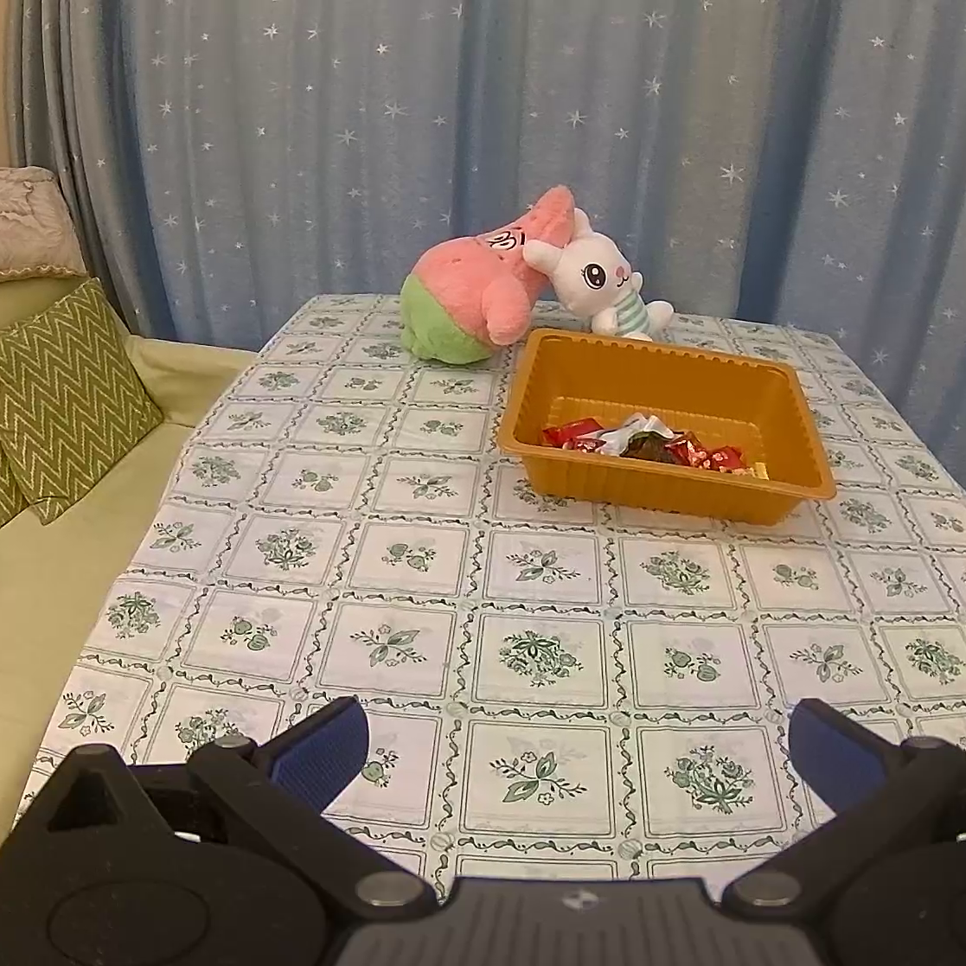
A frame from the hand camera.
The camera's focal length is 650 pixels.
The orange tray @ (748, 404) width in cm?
26.8
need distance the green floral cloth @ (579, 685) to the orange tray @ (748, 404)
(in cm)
37.3
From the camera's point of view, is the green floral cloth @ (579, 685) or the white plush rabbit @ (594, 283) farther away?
white plush rabbit
